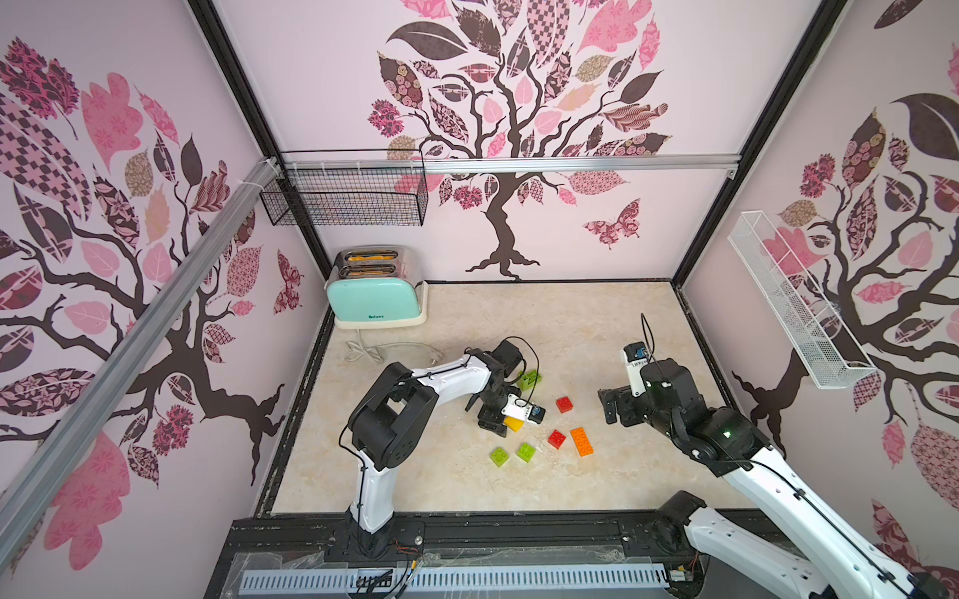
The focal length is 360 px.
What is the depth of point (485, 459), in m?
0.87
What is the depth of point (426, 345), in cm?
106.9
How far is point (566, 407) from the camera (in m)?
0.93
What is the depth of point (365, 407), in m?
0.54
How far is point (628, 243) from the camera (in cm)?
116.4
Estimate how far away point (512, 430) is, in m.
0.91
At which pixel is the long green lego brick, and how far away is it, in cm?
(527, 382), 95.6 cm
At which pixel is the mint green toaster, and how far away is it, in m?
(366, 282), 1.006 m
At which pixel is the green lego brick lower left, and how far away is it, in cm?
(499, 456), 85.3 cm
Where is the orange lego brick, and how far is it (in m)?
(584, 447), 0.874 m
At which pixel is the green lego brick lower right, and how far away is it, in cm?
(525, 452), 85.6 cm
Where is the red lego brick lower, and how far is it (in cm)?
(557, 439), 87.2 cm
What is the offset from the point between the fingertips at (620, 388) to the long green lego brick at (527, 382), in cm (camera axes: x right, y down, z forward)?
-17.2, 2.5, 19.8
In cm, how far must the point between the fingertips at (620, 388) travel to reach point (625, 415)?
10.7
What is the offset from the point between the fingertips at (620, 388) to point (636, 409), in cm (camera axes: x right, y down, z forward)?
-1.2, 1.5, -11.3
